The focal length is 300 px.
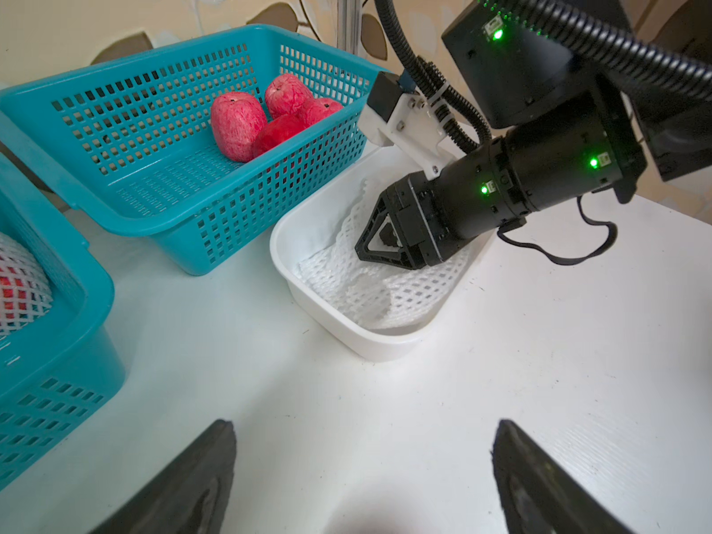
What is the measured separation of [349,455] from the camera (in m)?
0.223

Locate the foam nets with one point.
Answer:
(401,292)

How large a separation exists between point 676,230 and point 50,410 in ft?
2.185

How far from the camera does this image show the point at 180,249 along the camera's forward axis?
25.3 centimetres

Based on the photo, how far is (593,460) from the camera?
0.229m

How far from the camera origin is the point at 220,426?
0.091 m

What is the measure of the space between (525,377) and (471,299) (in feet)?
0.271

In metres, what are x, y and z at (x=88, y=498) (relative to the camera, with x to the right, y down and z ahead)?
(-0.175, 0.142, 0.201)

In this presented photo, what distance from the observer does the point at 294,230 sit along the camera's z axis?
28.3cm

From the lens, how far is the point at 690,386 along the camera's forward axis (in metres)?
0.267

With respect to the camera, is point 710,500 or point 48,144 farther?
point 48,144

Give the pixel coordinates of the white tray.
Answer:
(369, 344)

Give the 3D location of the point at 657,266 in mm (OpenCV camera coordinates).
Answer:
(367, 0, 352)

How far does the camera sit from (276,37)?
44.1cm

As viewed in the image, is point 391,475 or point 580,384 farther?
point 580,384

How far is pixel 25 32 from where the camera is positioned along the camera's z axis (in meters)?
0.295

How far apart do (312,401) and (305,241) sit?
0.139 metres

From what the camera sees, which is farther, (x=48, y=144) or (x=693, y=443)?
(x=48, y=144)

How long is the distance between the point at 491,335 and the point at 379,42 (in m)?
0.599
